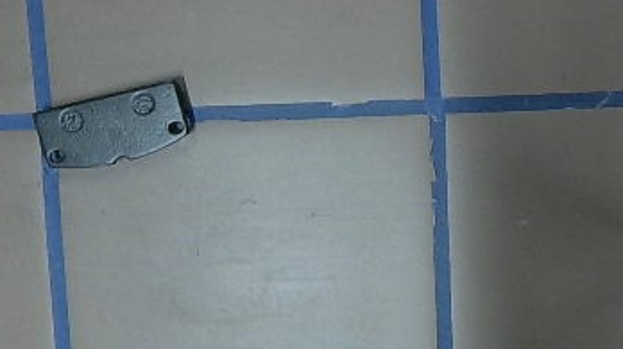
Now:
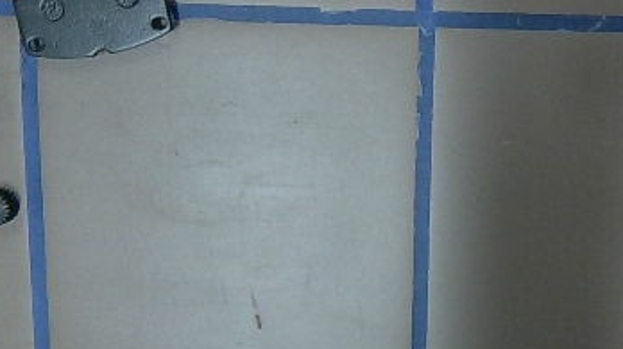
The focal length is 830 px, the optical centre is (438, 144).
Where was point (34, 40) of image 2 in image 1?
[55, 152]
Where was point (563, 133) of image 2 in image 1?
[577, 209]
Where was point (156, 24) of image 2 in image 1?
[173, 128]
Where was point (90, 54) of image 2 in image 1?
[109, 162]
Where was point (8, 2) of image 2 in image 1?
[28, 117]
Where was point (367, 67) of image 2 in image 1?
[380, 156]
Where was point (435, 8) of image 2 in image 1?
[444, 94]
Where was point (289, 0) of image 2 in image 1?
[300, 97]
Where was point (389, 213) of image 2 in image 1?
[410, 300]
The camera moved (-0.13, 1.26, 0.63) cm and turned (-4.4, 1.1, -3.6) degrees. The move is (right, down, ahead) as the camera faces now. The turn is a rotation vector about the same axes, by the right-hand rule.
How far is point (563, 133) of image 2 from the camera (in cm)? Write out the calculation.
Match in image 1: (577, 209)
Lens distortion: small
With the camera's turn undone = (577, 209) rotated by (4.4, -1.1, 3.6) degrees = (558, 153)
Parallax in y = 153 − 133 = 20 px
Pixels from centre = 153 − 144 = 9 px
Depth = (focal length × move down − pixels from centre × move ahead) / parallax = (830 × 1.26 − 9 × 0.63) / 20 = (1045.8 − 5.67) / 20 = 1040.13 / 20 = 52.0 cm
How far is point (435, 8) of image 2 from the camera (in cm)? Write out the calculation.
Match in image 1: (444, 94)
Lens distortion: small
With the camera's turn undone = (444, 94) rotated by (4.4, -1.1, 3.6) degrees = (433, 30)
Parallax in y = 30 − 8 = 22 px
Pixels from centre = 30 − 144 = -114 px
Depth = (focal length × move down − pixels from centre × move ahead) / parallax = (830 × 1.26 − (-114) × 0.63) / 22 = (1045.8 − (-71.82)) / 22 = 1117.62 / 22 = 50.8 cm
